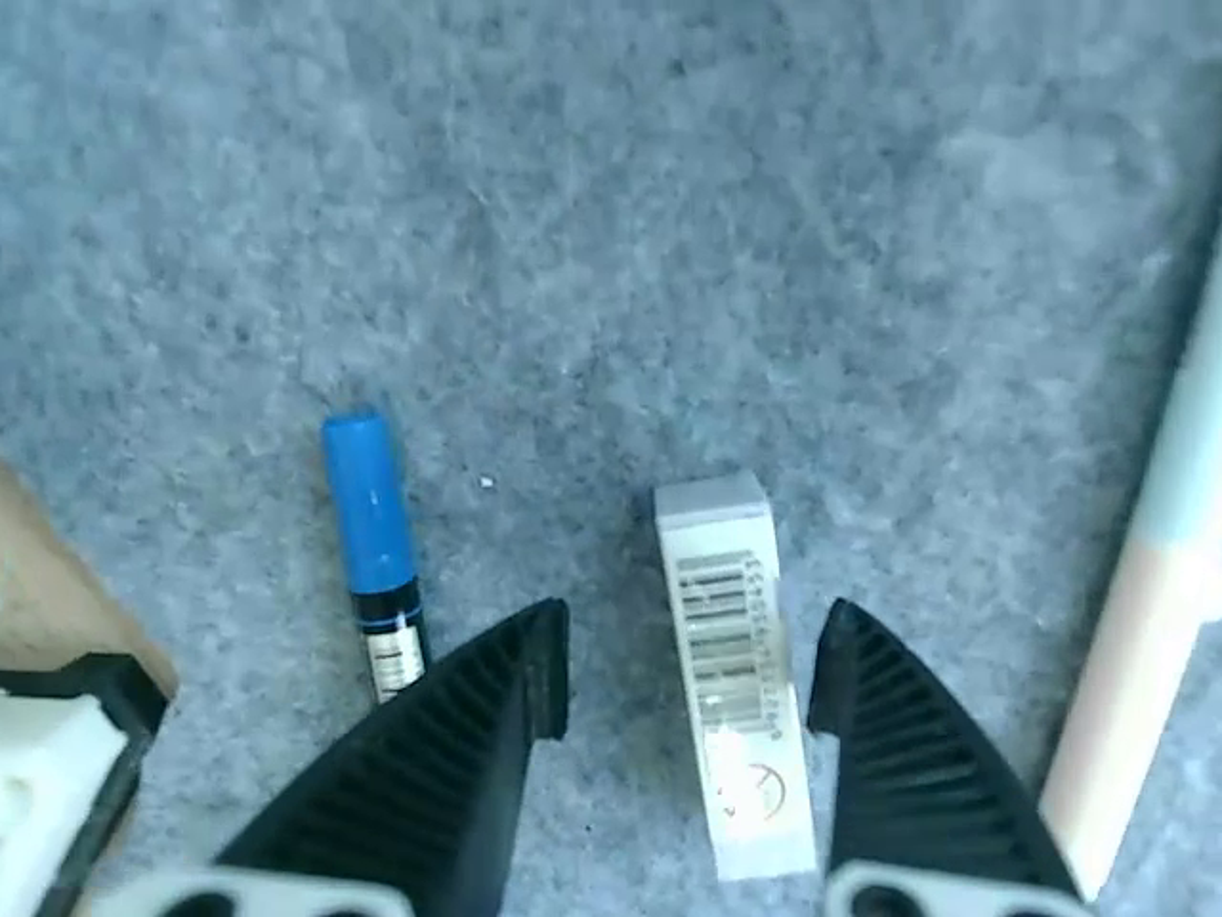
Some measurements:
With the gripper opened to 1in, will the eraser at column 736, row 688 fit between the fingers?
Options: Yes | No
Yes
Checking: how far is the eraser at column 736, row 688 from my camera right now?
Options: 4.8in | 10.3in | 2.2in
4.8in
